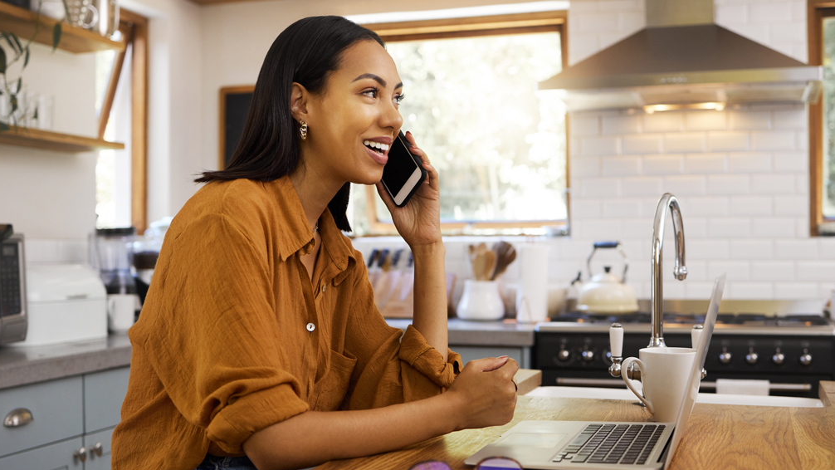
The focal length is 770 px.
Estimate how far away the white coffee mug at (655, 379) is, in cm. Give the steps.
Edges: (659, 347), (660, 422)
True span ≈ 13.1 cm
Span in the image = √((660 - 659)² + (422 - 347)²) = 75 px
Distance from the camera = focal length × true span / span in the image = 770 × 13.1 / 75 = 134.5 cm
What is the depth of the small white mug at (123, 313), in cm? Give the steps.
Edges: (123, 293), (123, 333)
True span ≈ 15.3 cm
Span in the image = 333 - 293 = 40 px
Distance from the camera = focal length × true span / span in the image = 770 × 15.3 / 40 = 294.5 cm
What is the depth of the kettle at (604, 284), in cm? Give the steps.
Edges: (607, 241), (607, 314)
True span ≈ 32.1 cm
Span in the image = 314 - 241 = 73 px
Distance from the camera = focal length × true span / span in the image = 770 × 32.1 / 73 = 338.6 cm
